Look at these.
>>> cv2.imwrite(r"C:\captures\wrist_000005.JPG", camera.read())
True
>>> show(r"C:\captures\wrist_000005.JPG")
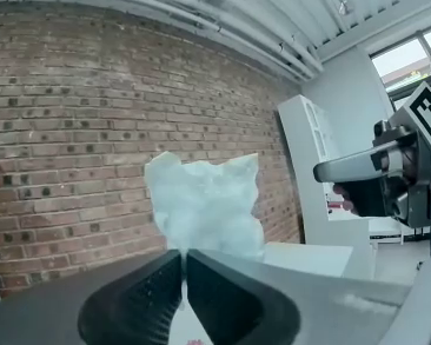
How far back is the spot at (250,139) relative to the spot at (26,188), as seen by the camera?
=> 36.7 inches
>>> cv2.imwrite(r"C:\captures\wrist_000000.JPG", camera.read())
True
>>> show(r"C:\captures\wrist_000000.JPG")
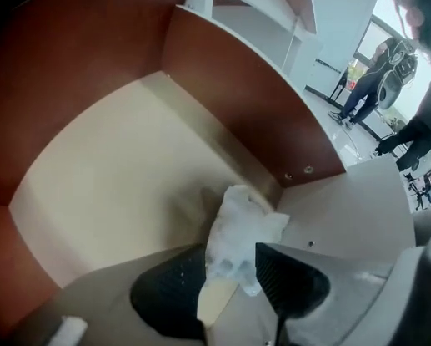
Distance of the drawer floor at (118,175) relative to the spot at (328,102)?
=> 115.7 inches
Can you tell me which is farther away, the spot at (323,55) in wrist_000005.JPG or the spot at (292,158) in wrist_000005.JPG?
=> the spot at (323,55) in wrist_000005.JPG
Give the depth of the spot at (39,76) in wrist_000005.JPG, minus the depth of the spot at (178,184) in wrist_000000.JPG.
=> 14.8 inches
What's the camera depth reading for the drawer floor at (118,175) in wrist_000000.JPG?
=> 4.4 inches
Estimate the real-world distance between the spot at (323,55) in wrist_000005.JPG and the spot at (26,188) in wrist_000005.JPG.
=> 134.9 inches
